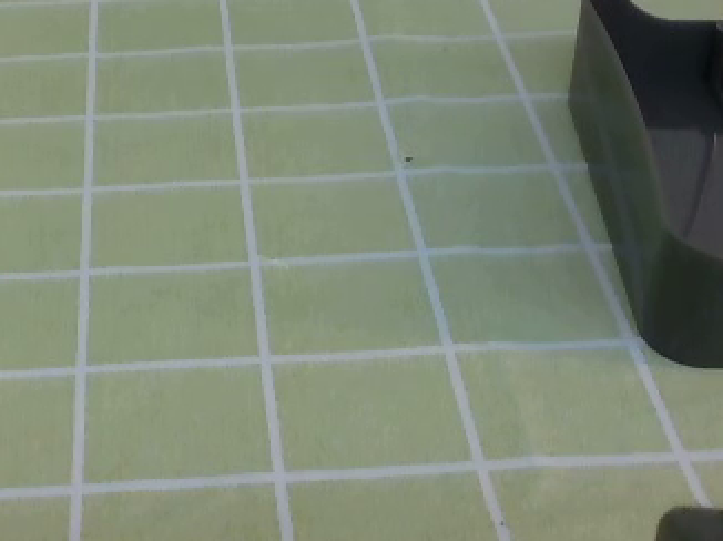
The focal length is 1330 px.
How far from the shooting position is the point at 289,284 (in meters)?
0.38

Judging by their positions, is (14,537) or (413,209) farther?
(413,209)

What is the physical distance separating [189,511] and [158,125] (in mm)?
165

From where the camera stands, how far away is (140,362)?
0.35m

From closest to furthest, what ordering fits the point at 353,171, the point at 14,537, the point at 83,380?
the point at 14,537
the point at 83,380
the point at 353,171

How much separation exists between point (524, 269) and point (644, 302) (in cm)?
3.8

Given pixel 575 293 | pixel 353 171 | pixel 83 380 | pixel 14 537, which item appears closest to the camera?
pixel 14 537

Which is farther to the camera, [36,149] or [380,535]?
[36,149]

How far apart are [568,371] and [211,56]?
188mm

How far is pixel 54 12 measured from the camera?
19.48 inches

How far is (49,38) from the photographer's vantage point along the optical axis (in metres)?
0.48

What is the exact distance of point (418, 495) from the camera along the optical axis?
0.32 metres

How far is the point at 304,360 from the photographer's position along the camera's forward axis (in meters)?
0.35

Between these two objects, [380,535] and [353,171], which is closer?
[380,535]

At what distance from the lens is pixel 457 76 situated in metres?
0.47

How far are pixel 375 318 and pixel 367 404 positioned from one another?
0.03 m

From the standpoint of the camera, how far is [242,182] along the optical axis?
16.35 inches

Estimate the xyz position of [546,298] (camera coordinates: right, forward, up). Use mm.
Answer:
(51, 379, -8)

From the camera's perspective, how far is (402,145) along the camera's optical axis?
1.424 feet

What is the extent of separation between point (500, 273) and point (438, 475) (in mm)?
79

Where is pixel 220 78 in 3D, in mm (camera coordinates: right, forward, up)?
(-49, 463, 67)

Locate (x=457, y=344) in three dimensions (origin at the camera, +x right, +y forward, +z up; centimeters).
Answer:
(2.6, 36.2, -2.0)
